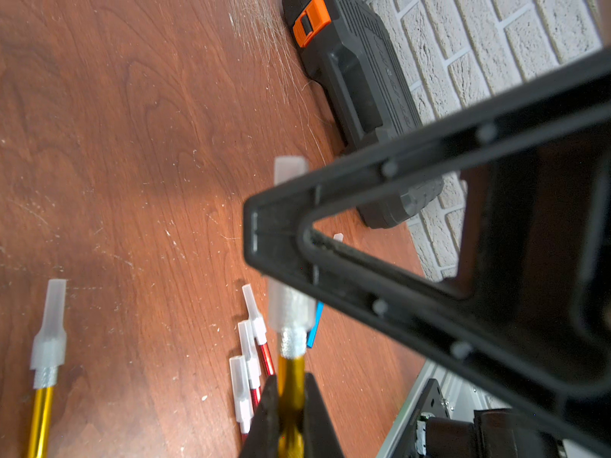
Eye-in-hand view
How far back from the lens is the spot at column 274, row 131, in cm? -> about 31.2 centimetres
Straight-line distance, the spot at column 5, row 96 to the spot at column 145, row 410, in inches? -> about 7.4 inches
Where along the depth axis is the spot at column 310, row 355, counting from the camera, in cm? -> about 25.4 centimetres
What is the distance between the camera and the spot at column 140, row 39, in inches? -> about 8.4 inches
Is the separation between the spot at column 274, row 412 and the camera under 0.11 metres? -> yes
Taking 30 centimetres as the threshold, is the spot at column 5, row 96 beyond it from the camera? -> no
